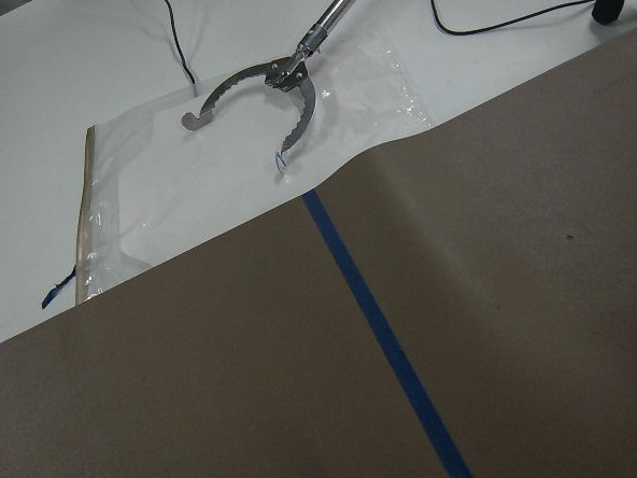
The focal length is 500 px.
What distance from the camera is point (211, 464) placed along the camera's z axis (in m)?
0.272

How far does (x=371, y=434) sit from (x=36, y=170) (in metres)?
0.526

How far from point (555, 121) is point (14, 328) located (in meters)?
0.504

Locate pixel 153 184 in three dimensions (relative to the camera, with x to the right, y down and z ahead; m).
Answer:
(-0.174, -0.057, 0.530)

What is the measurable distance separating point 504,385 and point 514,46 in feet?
1.285

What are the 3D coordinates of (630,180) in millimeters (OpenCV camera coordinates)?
(185, -35, 296)

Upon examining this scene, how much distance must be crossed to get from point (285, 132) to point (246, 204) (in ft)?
0.299

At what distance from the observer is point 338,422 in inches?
10.49

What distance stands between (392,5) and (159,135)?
0.311 meters

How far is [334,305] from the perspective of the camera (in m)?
0.301

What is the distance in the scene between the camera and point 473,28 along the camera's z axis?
0.542m

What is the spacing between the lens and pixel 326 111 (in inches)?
20.70

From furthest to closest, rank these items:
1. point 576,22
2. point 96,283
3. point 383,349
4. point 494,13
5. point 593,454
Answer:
point 494,13 > point 576,22 > point 96,283 > point 383,349 > point 593,454

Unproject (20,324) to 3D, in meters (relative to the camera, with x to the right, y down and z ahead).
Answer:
(-0.288, 0.083, 0.485)

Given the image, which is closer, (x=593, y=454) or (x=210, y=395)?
(x=593, y=454)

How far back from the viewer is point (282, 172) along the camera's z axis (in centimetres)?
49.3

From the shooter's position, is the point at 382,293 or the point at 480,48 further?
the point at 480,48

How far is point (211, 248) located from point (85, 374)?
11.3 centimetres

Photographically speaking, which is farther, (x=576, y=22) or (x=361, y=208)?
(x=576, y=22)

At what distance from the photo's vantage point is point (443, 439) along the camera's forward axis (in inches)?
9.82

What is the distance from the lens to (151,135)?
571 millimetres

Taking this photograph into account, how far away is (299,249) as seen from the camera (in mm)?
326

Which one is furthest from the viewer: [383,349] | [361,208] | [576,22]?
[576,22]
